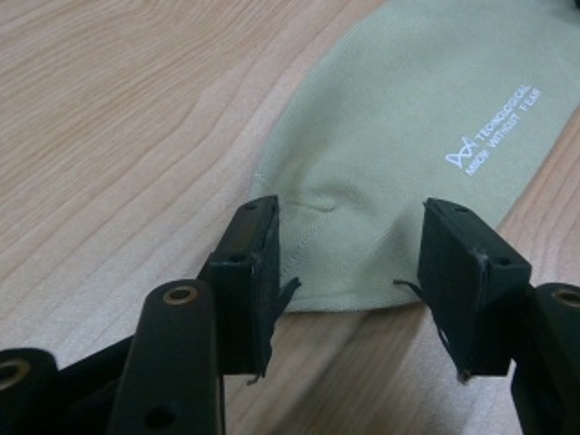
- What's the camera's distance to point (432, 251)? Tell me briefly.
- About 3.4 inches from the camera.
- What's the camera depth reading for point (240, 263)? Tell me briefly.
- Looks like 2.7 inches.
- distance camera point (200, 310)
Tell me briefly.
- 2.5 inches, roughly.
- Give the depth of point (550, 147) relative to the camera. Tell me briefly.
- Somewhere near 4.9 inches.
